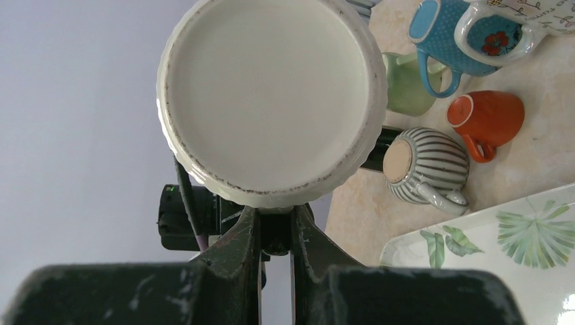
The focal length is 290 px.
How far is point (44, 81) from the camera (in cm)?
62.6
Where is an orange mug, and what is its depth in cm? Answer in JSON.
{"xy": [485, 113], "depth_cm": 30.8}
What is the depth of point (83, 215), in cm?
66.9
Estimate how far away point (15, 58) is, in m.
0.612
